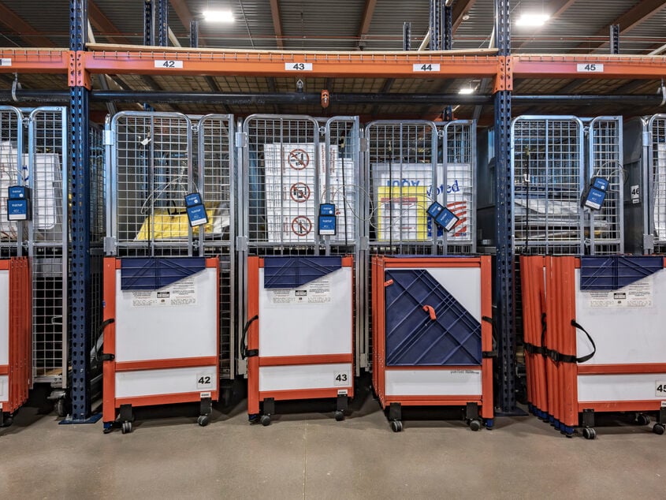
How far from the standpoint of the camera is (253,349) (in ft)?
8.61

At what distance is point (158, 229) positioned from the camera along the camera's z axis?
2876mm

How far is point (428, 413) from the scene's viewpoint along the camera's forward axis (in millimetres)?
2823

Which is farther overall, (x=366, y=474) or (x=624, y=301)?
(x=624, y=301)

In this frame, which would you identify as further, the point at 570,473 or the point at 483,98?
the point at 483,98

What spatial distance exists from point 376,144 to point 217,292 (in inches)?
73.9

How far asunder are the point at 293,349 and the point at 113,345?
126 centimetres

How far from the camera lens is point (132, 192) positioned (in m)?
3.16

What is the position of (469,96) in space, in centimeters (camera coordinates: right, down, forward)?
(110, -124, 300)

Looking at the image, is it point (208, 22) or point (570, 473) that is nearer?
point (570, 473)

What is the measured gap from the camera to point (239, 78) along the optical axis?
3130mm

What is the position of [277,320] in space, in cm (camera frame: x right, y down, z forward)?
(-40, 51, 265)

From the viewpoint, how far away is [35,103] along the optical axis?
358 centimetres

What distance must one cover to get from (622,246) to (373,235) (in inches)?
79.4

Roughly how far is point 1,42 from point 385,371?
292 inches

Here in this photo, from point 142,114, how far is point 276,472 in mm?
2642

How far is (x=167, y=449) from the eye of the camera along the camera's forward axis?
7.53ft

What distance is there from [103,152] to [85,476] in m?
2.58

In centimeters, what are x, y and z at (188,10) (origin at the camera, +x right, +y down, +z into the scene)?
(-198, -328, 497)

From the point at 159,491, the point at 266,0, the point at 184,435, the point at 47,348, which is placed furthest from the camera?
the point at 266,0

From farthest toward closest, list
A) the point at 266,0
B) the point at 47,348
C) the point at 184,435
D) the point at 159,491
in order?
the point at 266,0, the point at 47,348, the point at 184,435, the point at 159,491

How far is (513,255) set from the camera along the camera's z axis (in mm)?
2868

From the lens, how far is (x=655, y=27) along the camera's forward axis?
18.1 ft
